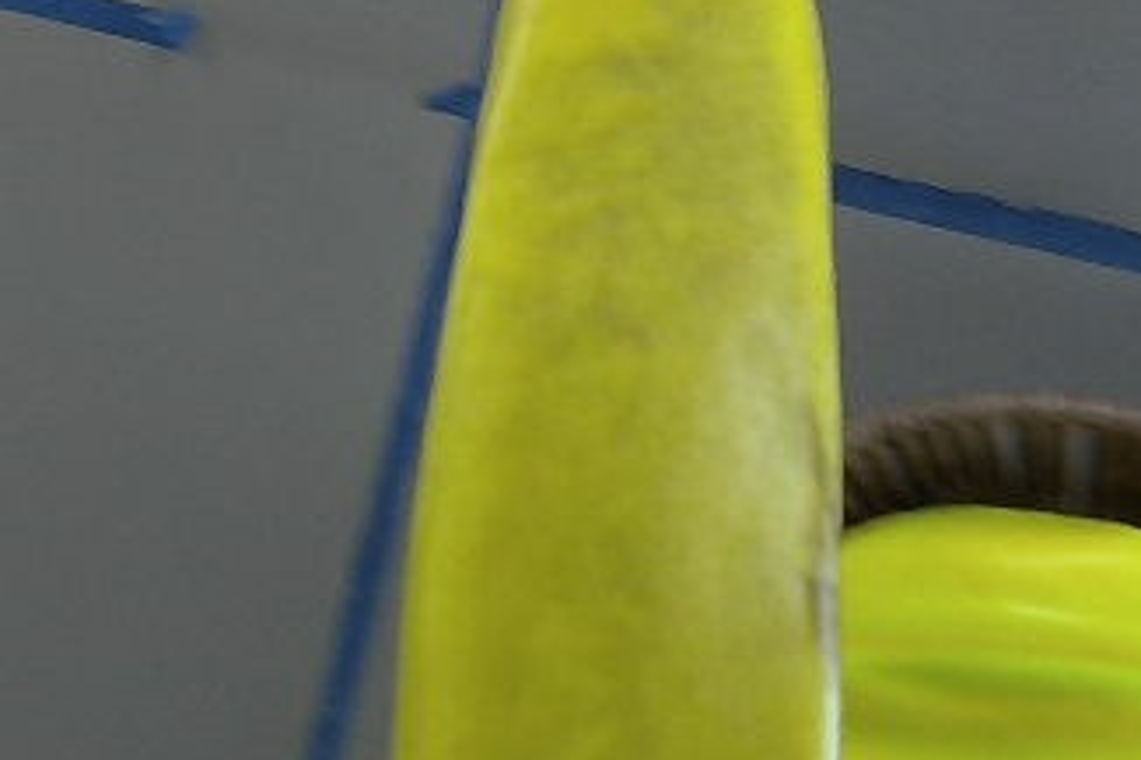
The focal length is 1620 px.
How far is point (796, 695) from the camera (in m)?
0.116
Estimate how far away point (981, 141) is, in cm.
40.2
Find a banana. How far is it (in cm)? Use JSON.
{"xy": [614, 726], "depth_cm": 11.4}
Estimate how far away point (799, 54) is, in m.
0.147
